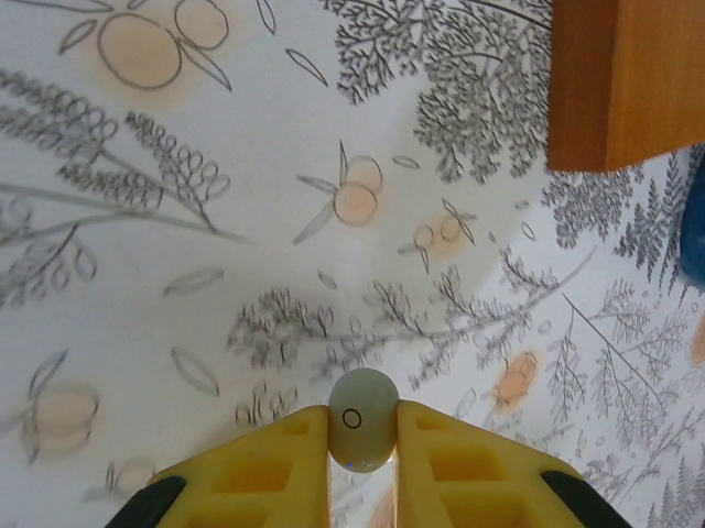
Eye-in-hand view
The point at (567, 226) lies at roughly 14.2 cm from the camera.
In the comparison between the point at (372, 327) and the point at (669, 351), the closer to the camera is the point at (372, 327).
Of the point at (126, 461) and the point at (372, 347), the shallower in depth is the point at (126, 461).
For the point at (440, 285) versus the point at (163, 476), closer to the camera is the point at (163, 476).
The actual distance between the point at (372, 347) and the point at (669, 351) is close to 19.3 cm.
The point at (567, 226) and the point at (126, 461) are 13.8 cm apart.
